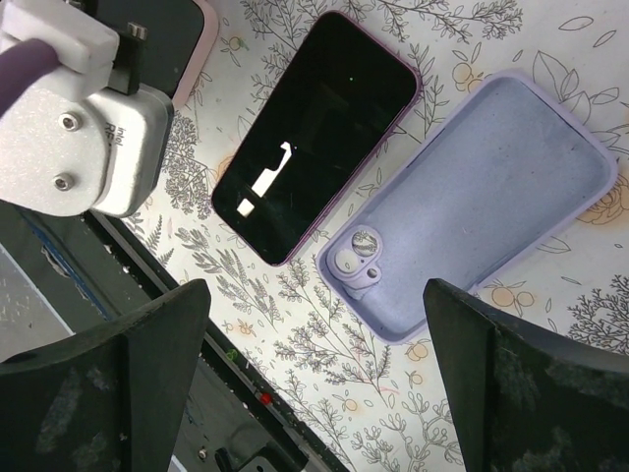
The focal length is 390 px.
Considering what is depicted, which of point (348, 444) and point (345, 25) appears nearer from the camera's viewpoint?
point (345, 25)

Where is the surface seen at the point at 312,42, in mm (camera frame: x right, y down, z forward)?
(-4, -110, 213)

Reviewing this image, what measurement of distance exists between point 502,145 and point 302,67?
11.7cm

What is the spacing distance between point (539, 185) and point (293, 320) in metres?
0.174

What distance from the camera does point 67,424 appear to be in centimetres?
6.8

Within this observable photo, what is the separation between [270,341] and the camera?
0.287 meters

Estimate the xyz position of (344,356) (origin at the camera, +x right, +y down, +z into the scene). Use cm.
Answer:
(1.8, 7.9, 26.2)

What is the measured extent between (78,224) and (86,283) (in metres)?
0.057

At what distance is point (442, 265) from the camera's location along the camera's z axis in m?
0.216

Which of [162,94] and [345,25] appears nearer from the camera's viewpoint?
[162,94]

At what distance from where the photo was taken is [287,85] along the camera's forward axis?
0.737 feet

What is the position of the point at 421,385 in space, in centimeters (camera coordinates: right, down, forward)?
(6.5, 9.2, 24.3)

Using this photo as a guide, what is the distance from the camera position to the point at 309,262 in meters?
0.257

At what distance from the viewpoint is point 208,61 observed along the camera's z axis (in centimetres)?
25.4

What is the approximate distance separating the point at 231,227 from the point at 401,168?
0.121m

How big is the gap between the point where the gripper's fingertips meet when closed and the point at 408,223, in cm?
9.2

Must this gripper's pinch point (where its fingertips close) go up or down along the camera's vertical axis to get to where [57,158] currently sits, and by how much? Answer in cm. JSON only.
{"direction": "up", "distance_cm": 4.3}

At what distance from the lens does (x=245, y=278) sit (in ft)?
0.930

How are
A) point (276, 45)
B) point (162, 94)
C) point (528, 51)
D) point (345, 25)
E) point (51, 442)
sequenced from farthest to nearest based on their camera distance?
1. point (276, 45)
2. point (345, 25)
3. point (528, 51)
4. point (162, 94)
5. point (51, 442)

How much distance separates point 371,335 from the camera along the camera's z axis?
9.82 inches

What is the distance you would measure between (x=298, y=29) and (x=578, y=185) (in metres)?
0.171

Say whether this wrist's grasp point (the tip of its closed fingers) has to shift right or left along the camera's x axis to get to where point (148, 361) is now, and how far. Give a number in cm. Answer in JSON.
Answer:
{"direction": "left", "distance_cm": 4.2}

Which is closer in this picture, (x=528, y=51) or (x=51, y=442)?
(x=51, y=442)

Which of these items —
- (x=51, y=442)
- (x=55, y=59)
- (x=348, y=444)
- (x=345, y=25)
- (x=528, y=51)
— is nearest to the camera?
(x=51, y=442)

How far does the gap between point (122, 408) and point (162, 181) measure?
0.781ft

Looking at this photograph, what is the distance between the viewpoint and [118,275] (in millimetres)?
345

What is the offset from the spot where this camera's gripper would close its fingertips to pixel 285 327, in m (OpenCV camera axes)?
(-0.022, 0.044, 0.129)
